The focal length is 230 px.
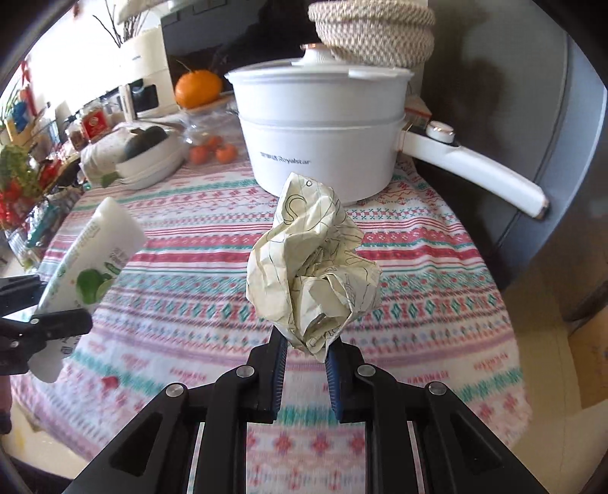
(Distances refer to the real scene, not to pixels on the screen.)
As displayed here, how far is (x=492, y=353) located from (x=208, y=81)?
0.522 meters

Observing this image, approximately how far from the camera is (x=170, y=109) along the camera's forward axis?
1.460 ft

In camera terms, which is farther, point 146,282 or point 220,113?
point 220,113

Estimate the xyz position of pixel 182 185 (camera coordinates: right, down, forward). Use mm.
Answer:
(-221, -147, 361)

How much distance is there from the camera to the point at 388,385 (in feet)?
0.230

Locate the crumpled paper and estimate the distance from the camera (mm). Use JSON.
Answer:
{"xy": [313, 269], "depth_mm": 101}

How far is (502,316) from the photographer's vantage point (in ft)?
0.582

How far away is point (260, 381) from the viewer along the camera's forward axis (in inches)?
3.01

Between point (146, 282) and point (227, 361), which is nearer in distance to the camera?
point (227, 361)

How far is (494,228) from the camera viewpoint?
0.969ft

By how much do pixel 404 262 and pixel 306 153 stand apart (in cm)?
15.6

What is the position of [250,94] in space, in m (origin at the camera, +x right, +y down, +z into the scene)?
(-0.056, -0.178, 0.189)

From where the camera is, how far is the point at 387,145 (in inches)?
9.03

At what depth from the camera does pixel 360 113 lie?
186mm

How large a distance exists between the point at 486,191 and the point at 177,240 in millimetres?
502

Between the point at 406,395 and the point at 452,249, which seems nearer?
the point at 406,395

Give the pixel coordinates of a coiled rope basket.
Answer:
[374,32]

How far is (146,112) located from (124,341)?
600mm

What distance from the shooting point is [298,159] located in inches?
9.12

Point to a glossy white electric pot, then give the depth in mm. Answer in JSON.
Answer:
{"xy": [323, 140], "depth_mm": 209}
